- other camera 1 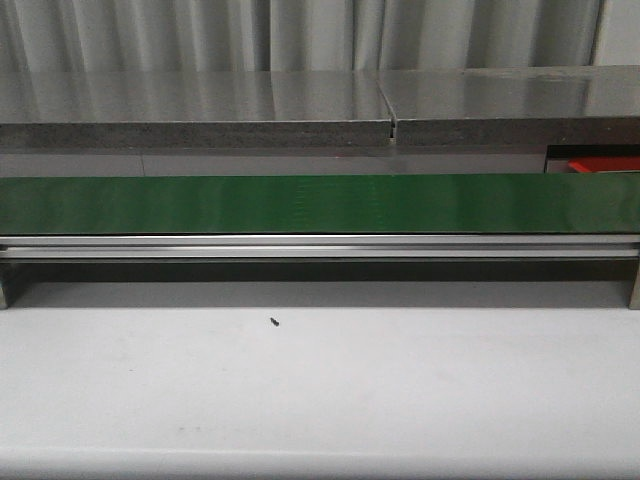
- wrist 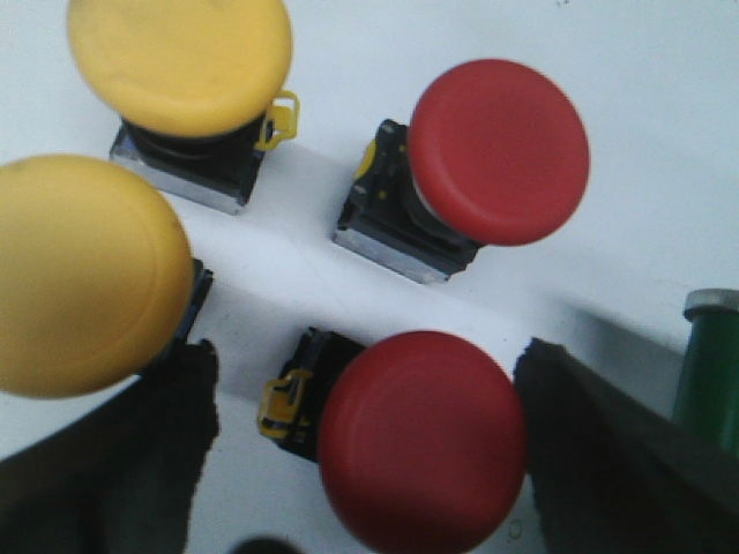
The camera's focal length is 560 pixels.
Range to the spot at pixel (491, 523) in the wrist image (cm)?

9.9 cm

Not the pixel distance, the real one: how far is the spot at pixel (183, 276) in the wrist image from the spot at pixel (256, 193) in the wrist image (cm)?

8.4 cm

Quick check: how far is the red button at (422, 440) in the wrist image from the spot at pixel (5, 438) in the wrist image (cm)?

11.6 cm

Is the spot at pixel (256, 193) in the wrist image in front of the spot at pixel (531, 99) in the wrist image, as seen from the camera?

no

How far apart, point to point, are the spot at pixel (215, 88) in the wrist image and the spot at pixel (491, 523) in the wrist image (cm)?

9.0 cm

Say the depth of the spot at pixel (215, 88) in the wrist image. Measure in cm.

10.0 cm

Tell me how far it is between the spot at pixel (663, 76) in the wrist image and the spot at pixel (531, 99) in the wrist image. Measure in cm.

13.8 cm

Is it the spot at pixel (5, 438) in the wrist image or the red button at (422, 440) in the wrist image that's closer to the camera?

the red button at (422, 440) in the wrist image

